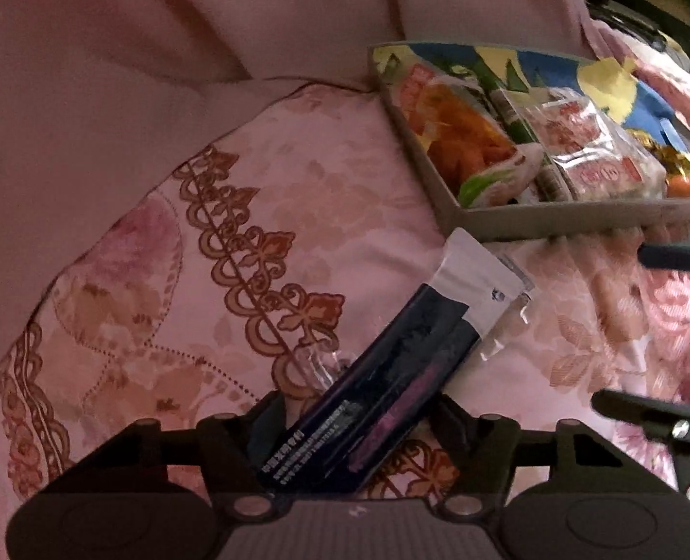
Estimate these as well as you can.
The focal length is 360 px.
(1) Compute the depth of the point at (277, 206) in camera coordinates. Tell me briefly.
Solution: The depth of the point at (277, 206) is 22 cm.
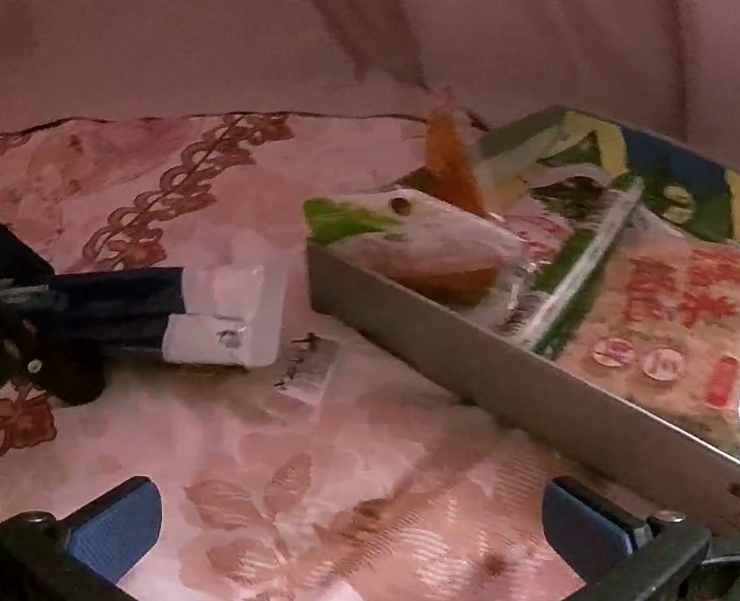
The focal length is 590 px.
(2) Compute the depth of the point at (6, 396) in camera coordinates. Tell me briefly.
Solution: The depth of the point at (6, 396) is 20 cm.
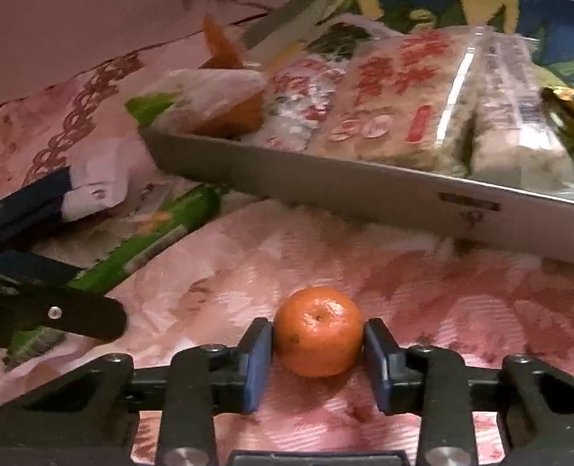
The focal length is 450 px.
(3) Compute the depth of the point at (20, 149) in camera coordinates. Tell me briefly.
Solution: The depth of the point at (20, 149) is 33 cm.
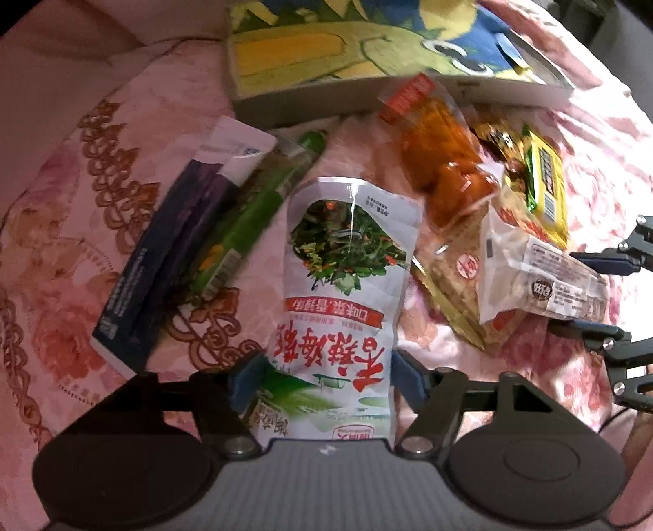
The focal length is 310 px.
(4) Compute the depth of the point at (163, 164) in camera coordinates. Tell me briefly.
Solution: The depth of the point at (163, 164) is 19 cm.
